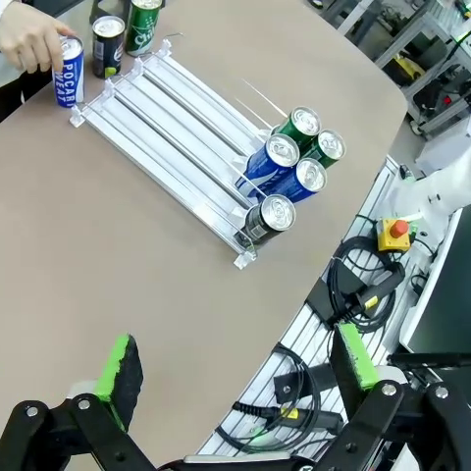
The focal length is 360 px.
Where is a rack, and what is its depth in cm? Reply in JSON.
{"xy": [157, 113], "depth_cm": 58.9}
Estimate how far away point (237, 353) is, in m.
0.543
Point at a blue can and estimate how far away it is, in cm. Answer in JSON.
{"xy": [275, 159], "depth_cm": 47.4}
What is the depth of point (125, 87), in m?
0.582
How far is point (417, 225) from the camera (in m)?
0.824
